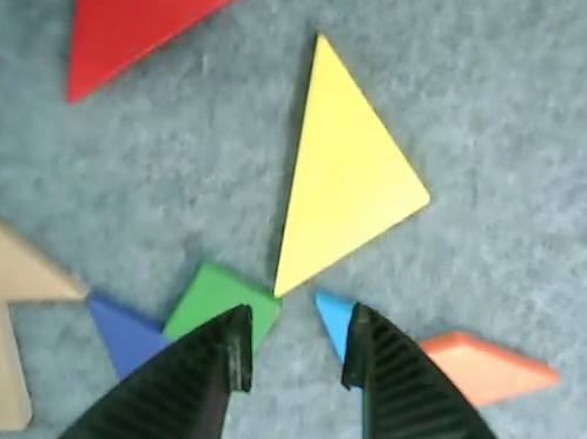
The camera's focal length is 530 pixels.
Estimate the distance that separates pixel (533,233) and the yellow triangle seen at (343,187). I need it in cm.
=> around 7.7 centimetres
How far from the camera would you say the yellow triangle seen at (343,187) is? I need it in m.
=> around 0.189 metres
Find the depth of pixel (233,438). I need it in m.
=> around 0.237 metres
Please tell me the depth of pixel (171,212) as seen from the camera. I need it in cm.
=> around 20.1 centimetres
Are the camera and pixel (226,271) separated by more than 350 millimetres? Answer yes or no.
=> no
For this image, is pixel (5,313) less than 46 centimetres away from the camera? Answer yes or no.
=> yes
